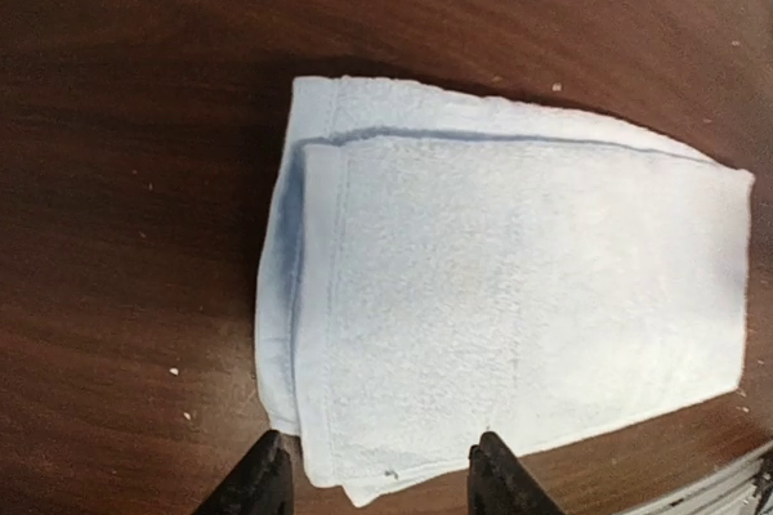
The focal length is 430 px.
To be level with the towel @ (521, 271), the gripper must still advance 12 cm.
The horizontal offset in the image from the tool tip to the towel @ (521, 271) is 7 cm to the right.
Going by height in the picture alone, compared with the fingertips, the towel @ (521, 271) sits higher.
